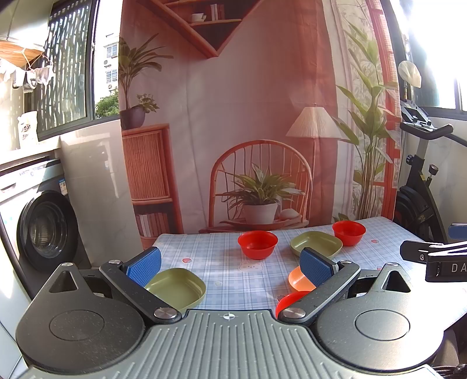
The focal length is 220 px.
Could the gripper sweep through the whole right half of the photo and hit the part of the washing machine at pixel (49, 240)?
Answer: No.
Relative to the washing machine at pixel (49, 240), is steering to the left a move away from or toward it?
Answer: Toward.
